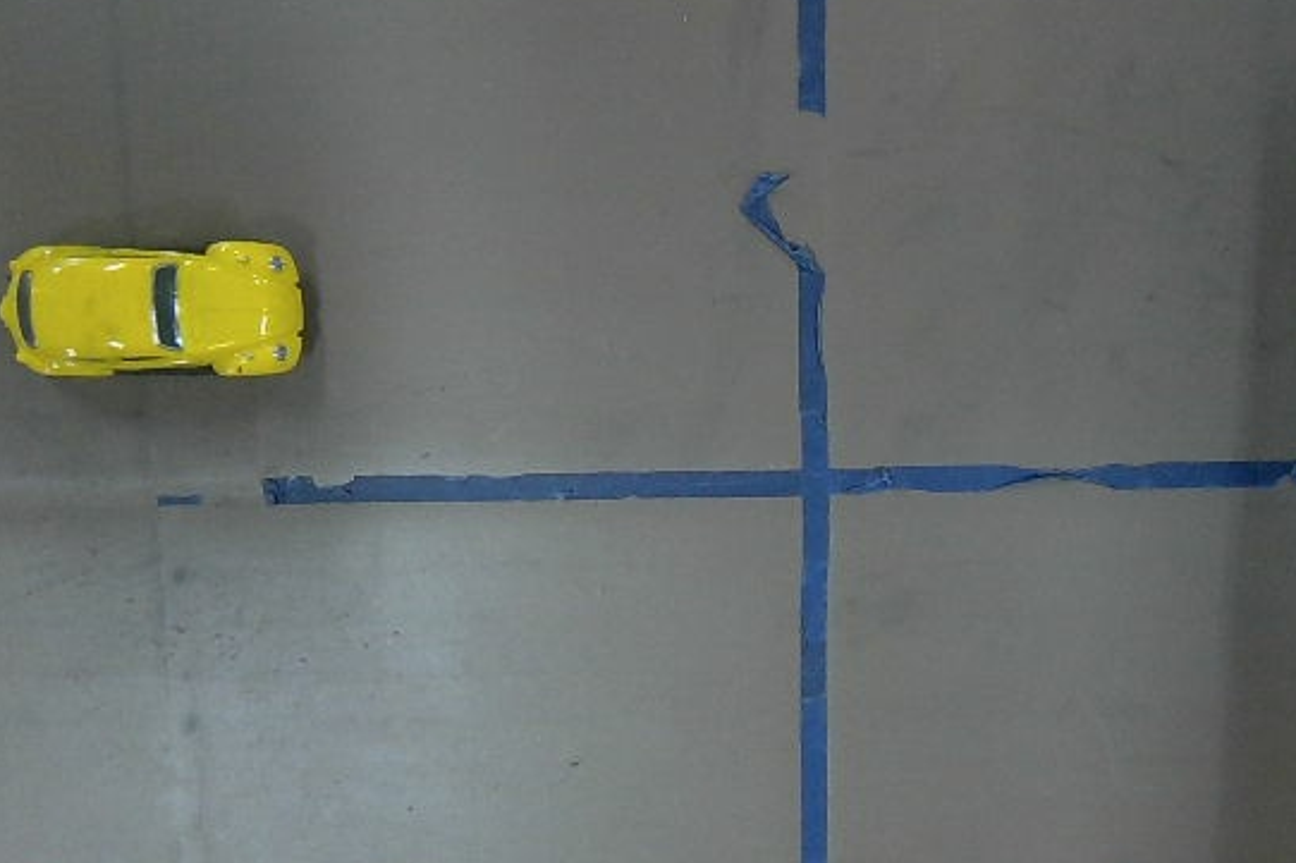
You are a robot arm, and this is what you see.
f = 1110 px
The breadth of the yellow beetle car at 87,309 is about 40 millimetres.
